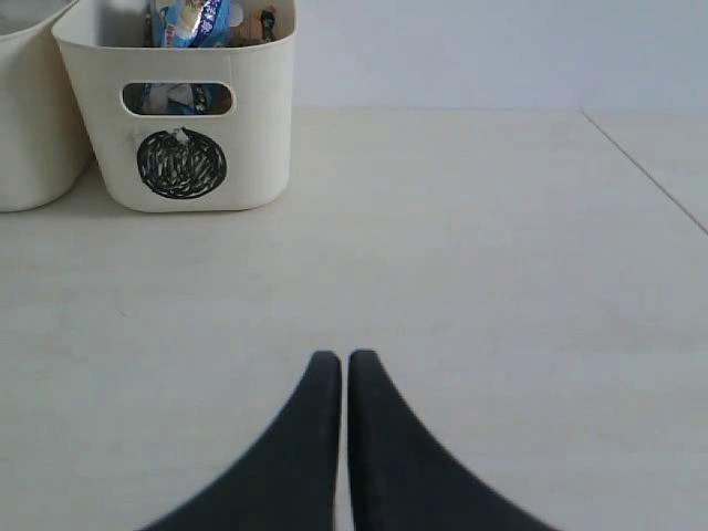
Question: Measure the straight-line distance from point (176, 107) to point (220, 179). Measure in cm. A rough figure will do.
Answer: Roughly 7cm in a straight line.

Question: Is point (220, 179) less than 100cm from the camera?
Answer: yes

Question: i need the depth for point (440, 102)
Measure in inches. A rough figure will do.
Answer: Estimated at 26in.

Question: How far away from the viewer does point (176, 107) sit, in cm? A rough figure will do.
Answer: About 46cm from the camera.

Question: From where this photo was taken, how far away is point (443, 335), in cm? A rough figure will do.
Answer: Approximately 36cm.

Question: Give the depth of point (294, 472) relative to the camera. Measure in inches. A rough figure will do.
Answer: Depth: 3in.

